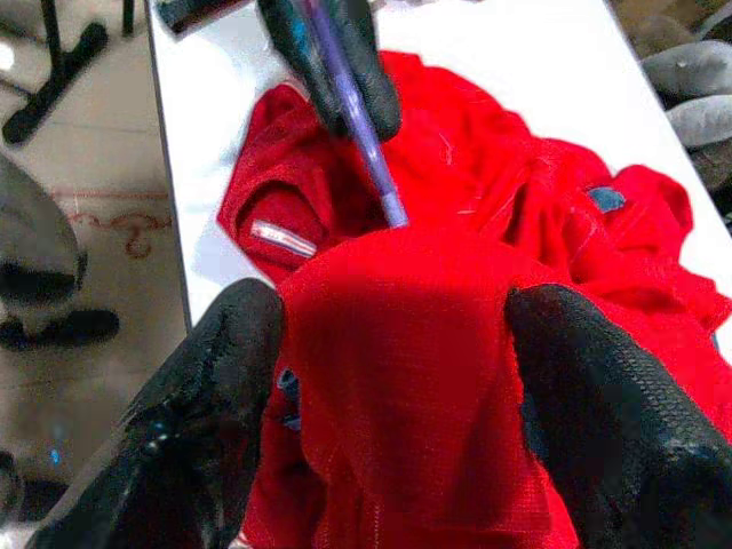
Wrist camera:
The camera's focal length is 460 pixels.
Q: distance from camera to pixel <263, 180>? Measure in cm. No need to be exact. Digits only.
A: 26
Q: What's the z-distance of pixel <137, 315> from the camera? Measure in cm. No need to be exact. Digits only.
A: 91
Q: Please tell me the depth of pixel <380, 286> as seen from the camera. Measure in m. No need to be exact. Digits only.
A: 0.10
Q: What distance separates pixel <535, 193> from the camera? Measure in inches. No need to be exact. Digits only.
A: 11
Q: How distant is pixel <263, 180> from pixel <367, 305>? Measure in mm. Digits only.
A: 178
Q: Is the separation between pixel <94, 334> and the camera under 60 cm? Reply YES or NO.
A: NO
